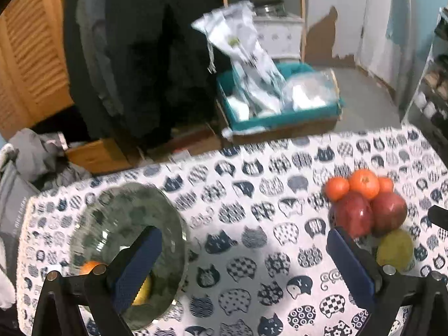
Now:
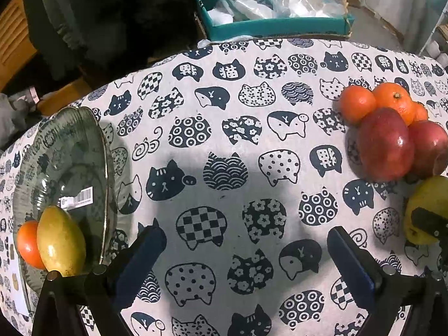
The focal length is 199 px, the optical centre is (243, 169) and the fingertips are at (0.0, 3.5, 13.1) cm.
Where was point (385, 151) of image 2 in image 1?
[350, 221]
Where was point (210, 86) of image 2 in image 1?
[241, 180]
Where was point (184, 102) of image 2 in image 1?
[226, 192]
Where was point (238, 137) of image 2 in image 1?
[261, 216]
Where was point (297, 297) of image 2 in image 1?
[298, 310]
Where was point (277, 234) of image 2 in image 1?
[285, 272]
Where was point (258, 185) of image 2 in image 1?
[273, 245]
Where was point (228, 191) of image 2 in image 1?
[256, 248]
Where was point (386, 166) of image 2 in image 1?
[352, 230]
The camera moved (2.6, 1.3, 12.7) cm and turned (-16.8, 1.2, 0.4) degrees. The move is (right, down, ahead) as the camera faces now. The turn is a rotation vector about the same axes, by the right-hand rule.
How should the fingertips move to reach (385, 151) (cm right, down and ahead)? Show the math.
Match in image 1: (350, 221)
Lens distortion: too large to triangulate
Estimated depth ≈ 14.1 cm
Right of the camera ≈ 12.4 cm
Down from the camera ≈ -1.6 cm
Offset = (right, down, depth) − fingertips = (12.4, -1.6, 14.1) − (0.0, 3.5, 13.1) = (12.4, -5.1, 1.0) cm
Would closing now pinch that exact spot? no
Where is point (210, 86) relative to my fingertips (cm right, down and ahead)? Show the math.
Match in image 1: (241, 180)
Lens distortion: too large to triangulate
Estimated depth ≈ 21.0 cm
Right of the camera ≈ -3.8 cm
Down from the camera ≈ -9.5 cm
Offset = (right, down, depth) − fingertips = (-3.8, -9.5, 21.0) − (0.0, 3.5, 13.1) = (-3.8, -13.0, 7.9) cm
Would closing now pinch that exact spot? no
